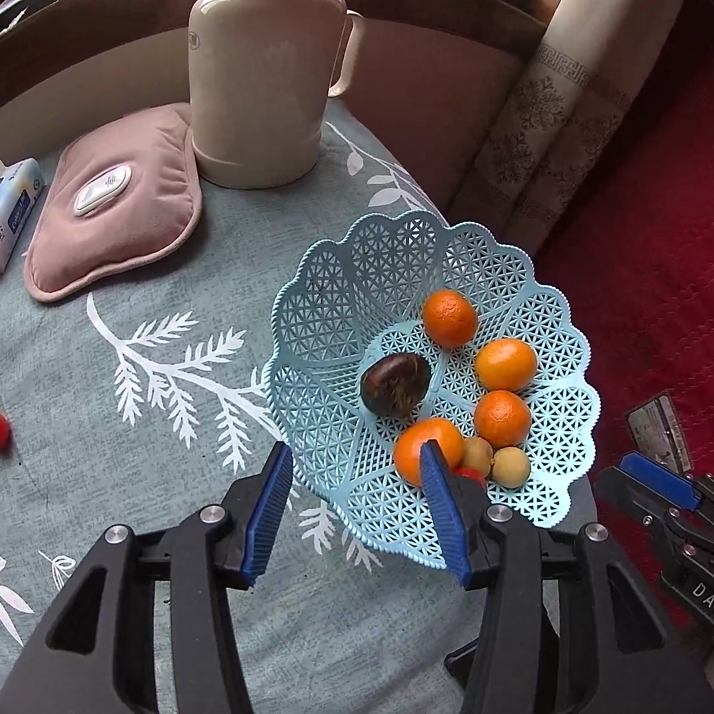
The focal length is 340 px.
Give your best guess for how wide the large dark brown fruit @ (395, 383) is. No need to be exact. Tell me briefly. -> Probably around 40 millimeters.
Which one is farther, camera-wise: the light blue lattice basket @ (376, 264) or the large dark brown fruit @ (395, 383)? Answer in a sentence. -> The farther one is the light blue lattice basket.
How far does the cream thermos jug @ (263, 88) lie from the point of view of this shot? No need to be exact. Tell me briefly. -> 181 millimeters, roughly.
